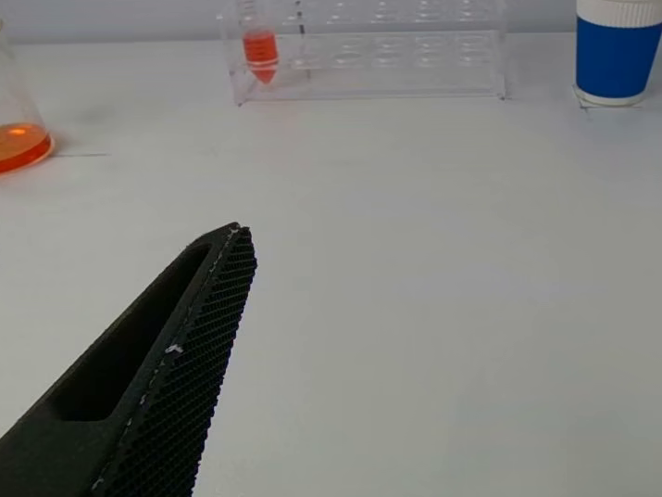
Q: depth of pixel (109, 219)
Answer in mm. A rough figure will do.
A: 419
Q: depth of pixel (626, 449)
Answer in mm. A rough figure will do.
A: 227
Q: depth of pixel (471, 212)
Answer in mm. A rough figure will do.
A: 375
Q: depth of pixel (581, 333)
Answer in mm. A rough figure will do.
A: 281
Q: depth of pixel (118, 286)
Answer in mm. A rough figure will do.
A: 360
